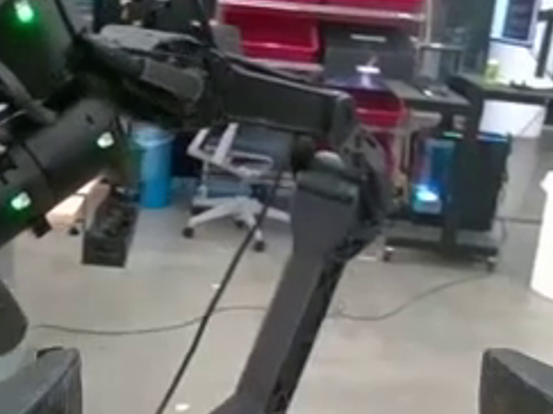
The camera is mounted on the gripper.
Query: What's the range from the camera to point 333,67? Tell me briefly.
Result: Depth: 4.61 m.
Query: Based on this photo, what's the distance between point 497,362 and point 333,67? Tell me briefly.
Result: Roughly 4.59 m.
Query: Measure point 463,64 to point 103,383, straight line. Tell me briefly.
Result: Best guess: 3.04 m.
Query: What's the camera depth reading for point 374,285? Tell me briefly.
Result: Around 3.79 m.
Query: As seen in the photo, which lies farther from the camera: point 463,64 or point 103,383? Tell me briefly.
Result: Point 463,64 is the farther one.
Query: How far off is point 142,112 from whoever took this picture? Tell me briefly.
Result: 0.43 m from the camera.
